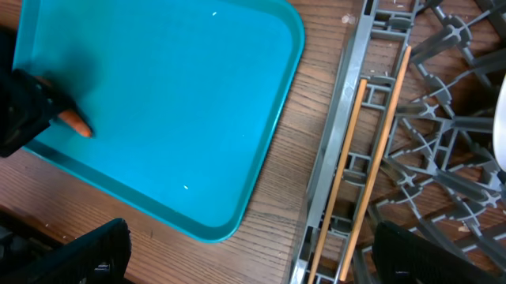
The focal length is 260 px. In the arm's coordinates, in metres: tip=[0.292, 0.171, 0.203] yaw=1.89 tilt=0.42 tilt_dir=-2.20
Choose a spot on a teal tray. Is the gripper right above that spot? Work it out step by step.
Teal tray: at (172, 68)
Going straight down, the gripper lands at: (297, 155)
Error right in the image ~ -0.161 m
Error up in the image ~ 0.105 m
Image right, in the arm's axes = (cos(yaw), sin(yaw)) = (cos(1.89), sin(1.89)) = (-0.314, 0.949)
Image up, in the arm's axes = (-sin(yaw), cos(yaw)) = (-0.949, -0.314)
Move = error right * image right + error up * image up = -0.161 * (-0.314, 0.949) + 0.105 * (-0.949, -0.314) = (-0.049, -0.186) m
New position = tip + move = (0.292, 0.171) + (-0.049, -0.186) = (0.243, -0.015) m
Length of the move = sqrt((-0.049)**2 + (-0.186)**2) = 0.192 m
Lined up (within 0.02 m)? 0.192 >= 0.02, so no
